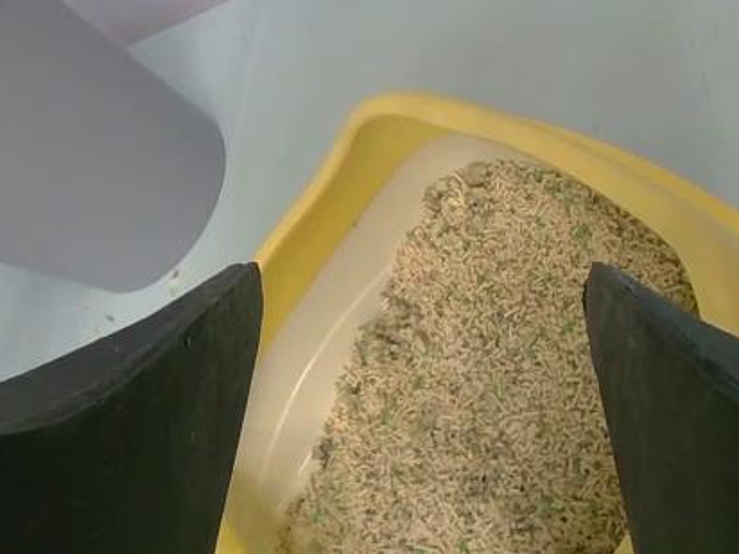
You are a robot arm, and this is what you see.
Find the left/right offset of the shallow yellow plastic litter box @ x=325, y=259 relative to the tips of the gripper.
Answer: 6.0cm left
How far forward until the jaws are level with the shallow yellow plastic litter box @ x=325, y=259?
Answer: about 16.0cm
